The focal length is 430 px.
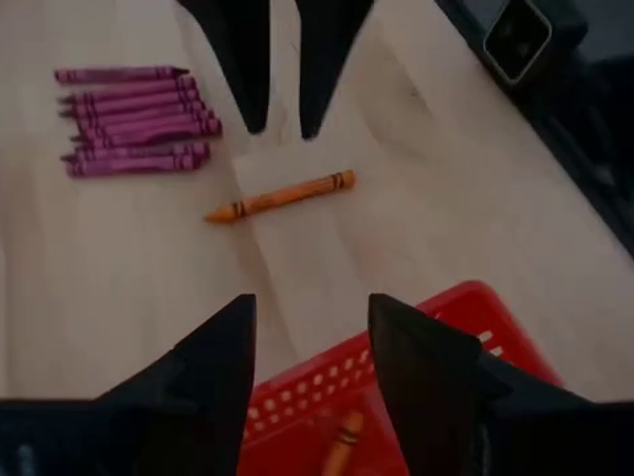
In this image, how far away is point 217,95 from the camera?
0.949ft

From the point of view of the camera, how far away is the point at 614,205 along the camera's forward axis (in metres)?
0.272

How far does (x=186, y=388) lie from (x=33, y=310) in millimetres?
203

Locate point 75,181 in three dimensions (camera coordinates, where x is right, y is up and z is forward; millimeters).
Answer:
(-148, 34, 250)

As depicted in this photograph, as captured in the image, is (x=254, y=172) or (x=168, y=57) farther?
(x=168, y=57)

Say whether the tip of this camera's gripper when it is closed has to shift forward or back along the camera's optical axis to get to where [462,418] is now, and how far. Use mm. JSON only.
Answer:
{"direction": "back", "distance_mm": 44}

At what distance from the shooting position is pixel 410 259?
9.65 inches

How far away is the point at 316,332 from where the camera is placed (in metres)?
0.221

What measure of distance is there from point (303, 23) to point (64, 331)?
18.7 cm

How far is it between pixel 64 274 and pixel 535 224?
0.272 metres

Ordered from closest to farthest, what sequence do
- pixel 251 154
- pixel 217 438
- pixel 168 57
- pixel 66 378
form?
1. pixel 217 438
2. pixel 66 378
3. pixel 251 154
4. pixel 168 57

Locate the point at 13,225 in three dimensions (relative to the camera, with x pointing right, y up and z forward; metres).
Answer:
(-0.176, 0.007, 0.233)

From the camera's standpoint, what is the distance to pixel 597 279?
0.250 metres

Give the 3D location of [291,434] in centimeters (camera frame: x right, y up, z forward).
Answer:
(-1.2, -9.1, 19.7)

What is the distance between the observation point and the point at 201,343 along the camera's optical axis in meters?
0.075

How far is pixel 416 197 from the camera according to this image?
0.264 m

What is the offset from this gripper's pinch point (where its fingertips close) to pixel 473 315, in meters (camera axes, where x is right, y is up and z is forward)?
(0.064, -0.012, 0.074)

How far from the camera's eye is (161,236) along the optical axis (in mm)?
238

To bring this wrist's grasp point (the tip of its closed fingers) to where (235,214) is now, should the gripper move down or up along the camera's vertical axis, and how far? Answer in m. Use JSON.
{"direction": "up", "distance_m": 0.033}

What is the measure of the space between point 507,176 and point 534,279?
69 millimetres

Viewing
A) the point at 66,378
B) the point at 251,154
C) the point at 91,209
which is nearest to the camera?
the point at 66,378

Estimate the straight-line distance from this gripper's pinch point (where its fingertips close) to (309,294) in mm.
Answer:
121

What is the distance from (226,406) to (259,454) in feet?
0.467

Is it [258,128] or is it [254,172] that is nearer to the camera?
[258,128]

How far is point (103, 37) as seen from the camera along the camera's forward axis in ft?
1.006

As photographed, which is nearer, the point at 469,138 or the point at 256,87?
the point at 256,87

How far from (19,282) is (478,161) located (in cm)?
28.1
